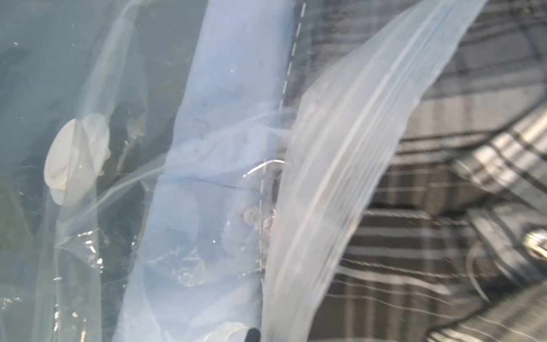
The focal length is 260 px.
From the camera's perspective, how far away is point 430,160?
0.436ft

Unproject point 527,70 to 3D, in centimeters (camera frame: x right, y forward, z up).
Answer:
(11.9, 12.5, 4.4)

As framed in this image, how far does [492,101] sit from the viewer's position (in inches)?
5.00

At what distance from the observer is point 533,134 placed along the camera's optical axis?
126 mm

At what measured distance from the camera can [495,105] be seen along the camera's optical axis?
0.127 metres

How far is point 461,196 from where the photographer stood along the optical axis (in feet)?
0.447

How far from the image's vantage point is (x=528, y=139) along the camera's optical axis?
126 millimetres

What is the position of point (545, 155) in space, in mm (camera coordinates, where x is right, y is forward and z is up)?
(127, 126, 7)

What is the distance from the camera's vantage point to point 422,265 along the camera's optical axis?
138 millimetres

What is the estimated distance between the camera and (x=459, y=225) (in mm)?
137

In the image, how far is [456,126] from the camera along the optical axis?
0.425 ft
